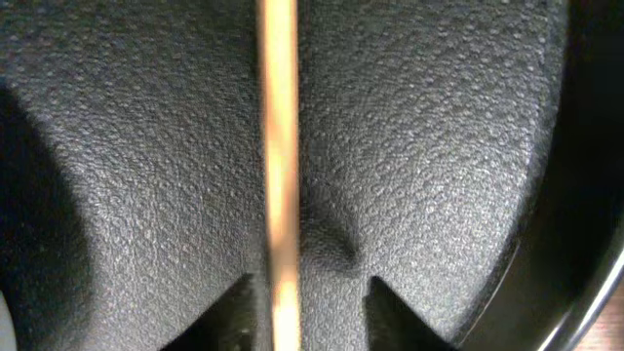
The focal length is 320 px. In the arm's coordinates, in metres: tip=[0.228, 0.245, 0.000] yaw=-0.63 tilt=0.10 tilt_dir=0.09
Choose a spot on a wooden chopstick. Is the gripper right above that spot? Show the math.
Wooden chopstick: at (280, 146)
Spot straight below the gripper: (306, 271)
Gap right in the image ≈ -0.007 m
Gap up in the image ≈ 0.043 m
Image right, in the arm's axes = (cos(yaw), sin(yaw)) = (cos(-0.63), sin(-0.63)) = (0.808, -0.589)
Image up, in the arm's axes = (-sin(yaw), cos(yaw)) = (0.589, 0.808)
Move = gap right · image right + gap up · image up = -0.007 · (0.808, -0.589) + 0.043 · (0.589, 0.808) = (0.020, 0.039) m
Goal = tip + move = (0.228, 0.245) + (0.020, 0.039) = (0.248, 0.284) m
Distance to move = √(0.020² + 0.039²) = 0.044 m
Lined up (within 0.02 m)? 0.044 ≥ 0.02, so no
